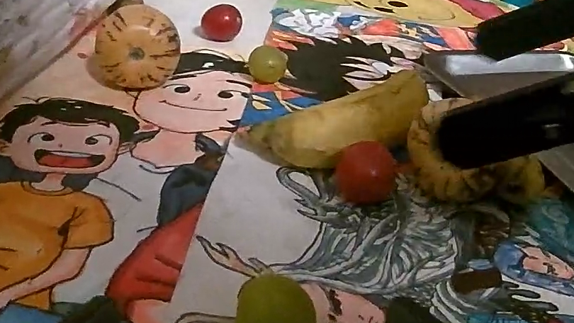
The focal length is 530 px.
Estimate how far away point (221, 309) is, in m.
0.178
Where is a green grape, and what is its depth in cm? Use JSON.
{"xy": [276, 317], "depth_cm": 15.7}
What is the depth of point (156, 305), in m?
0.177
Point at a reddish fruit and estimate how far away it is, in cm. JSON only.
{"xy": [363, 173], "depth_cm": 22.9}
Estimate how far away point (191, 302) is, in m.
0.179
